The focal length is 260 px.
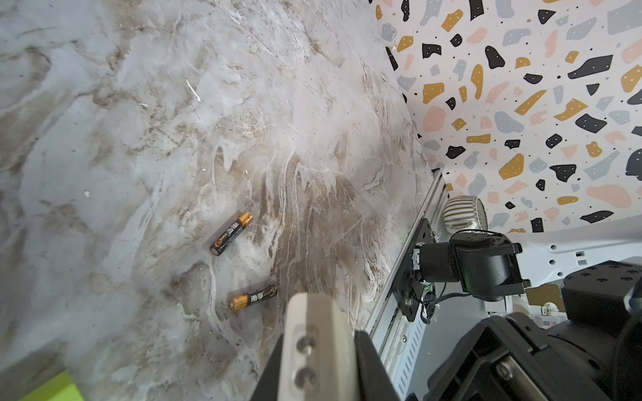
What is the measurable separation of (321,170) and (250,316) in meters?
0.176

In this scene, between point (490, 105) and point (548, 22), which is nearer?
point (548, 22)

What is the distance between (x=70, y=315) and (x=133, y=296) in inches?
1.17

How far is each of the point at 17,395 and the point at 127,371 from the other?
0.044 metres

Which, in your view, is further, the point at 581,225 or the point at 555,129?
the point at 581,225

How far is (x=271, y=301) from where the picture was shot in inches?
9.46

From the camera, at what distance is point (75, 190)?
155 millimetres

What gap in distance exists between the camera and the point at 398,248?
0.438 metres

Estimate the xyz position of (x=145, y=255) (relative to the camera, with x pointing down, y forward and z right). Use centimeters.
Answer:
(3.5, 17.5, -11.8)

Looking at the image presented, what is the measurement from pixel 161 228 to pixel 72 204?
4.9cm

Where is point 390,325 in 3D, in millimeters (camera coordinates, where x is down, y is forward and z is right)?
(171, 378, 101)

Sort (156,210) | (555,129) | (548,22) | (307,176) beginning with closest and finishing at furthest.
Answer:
1. (156,210)
2. (307,176)
3. (548,22)
4. (555,129)

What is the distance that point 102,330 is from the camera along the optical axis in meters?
0.152

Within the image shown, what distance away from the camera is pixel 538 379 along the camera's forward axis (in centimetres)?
11.0

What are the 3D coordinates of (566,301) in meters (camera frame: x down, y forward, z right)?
(0.074, 0.205, 0.193)

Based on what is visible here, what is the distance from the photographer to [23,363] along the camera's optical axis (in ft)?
0.421

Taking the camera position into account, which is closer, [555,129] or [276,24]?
[276,24]

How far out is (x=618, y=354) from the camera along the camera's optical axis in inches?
6.32

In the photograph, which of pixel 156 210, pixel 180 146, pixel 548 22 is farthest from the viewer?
pixel 548 22

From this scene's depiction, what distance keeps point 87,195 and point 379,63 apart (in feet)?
1.707

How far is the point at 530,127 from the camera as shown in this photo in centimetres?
57.2

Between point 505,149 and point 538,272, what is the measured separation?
1.194ft

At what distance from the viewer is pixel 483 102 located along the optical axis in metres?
0.593
